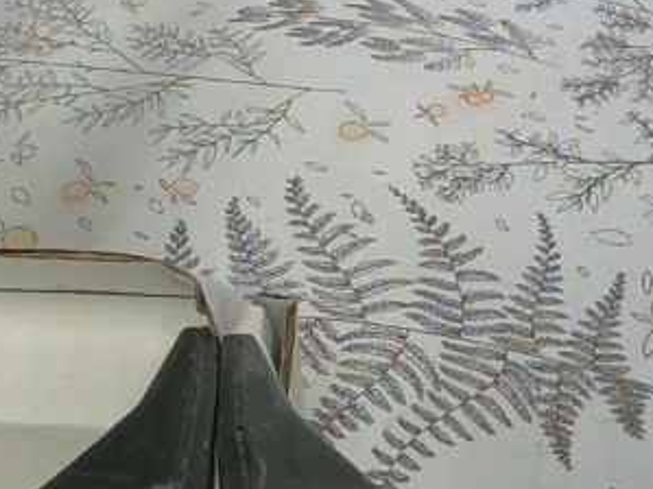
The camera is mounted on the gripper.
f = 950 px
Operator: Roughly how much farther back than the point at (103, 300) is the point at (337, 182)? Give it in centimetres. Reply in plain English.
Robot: The point at (337, 182) sits 12.5 cm further back.
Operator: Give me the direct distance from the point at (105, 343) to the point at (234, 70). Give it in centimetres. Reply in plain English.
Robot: Close to 17.9 cm.
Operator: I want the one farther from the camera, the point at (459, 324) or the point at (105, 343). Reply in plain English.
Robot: The point at (459, 324) lies farther out.
